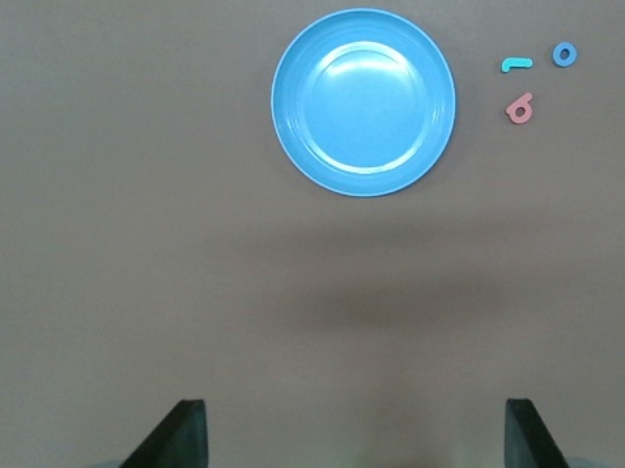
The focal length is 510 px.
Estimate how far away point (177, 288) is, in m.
0.619
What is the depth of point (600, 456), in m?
0.666
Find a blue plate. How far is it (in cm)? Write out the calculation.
Position in the image: (364, 89)
Edges: (364, 9), (364, 195)
Span in pixels = 195 - 9 = 186 px
True span ≈ 19.7 cm
Depth = focal length * true span / span in pixels = 510 * 19.7 / 186 = 54.0 cm
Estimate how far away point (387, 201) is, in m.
0.591
